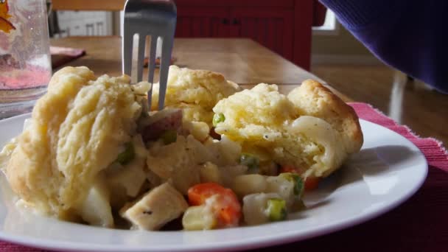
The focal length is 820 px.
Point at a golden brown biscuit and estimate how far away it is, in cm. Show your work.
Pixel: (72, 139)
Edges: (29, 203), (113, 77)
Span in pixels = sqrt((113 - 29)**2 + (203 - 77)**2) = 151 px
Actual span ~ 7.1 cm
Depth = focal length * actual span / span in pixels = 820 * 7.1 / 151 = 38.6 cm
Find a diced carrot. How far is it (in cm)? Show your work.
Pixel: (221, 204)
Edges: (193, 186), (239, 217)
Span in pixels = sqrt((239 - 193)**2 + (217 - 186)**2) = 55 px
Actual span ~ 2.6 cm
Depth = focal length * actual span / span in pixels = 820 * 2.6 / 55 = 38.8 cm
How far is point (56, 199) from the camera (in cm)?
38.3
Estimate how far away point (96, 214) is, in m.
0.380
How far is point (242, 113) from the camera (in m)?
0.467
